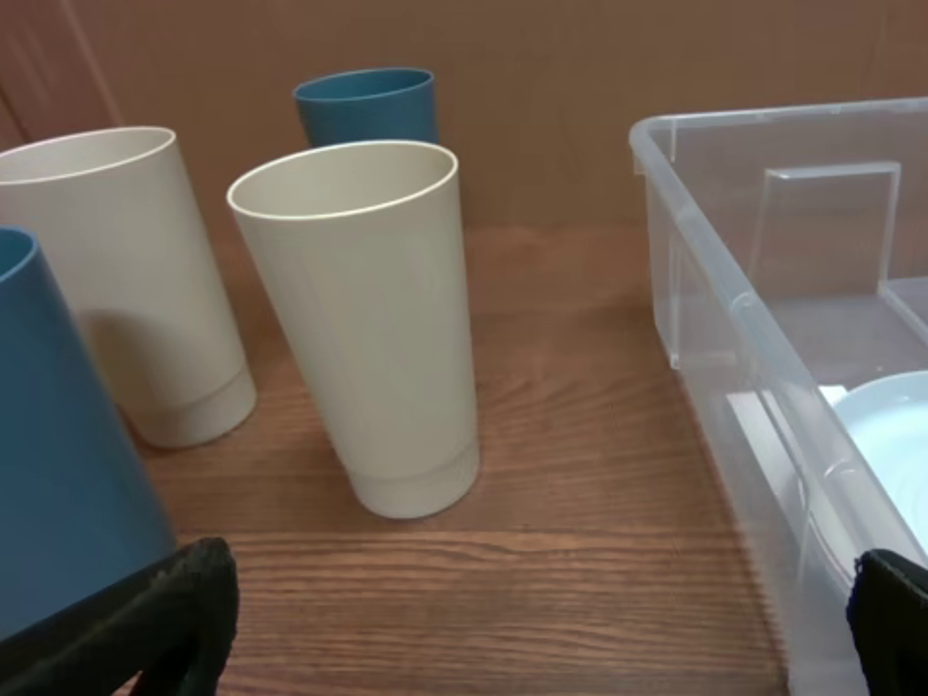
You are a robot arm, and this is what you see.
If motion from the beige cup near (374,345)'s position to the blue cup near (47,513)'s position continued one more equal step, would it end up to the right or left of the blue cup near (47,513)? Left
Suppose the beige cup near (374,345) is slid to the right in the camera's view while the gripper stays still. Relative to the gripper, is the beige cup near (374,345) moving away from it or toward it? Toward it
